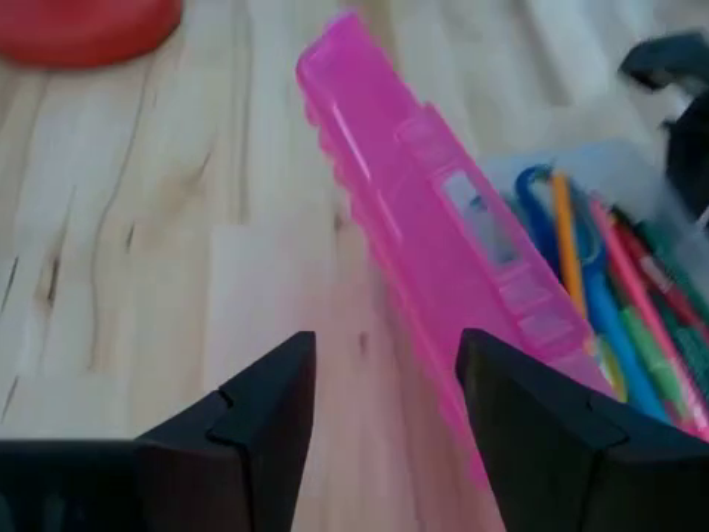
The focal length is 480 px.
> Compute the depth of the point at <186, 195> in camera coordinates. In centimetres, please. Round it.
27 cm
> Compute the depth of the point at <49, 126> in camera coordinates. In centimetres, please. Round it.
28 cm
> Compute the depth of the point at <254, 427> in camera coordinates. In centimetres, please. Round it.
6 cm
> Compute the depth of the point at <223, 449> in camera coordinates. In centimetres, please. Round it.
6 cm
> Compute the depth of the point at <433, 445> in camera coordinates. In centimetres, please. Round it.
22 cm
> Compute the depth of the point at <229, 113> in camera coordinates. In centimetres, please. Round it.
30 cm
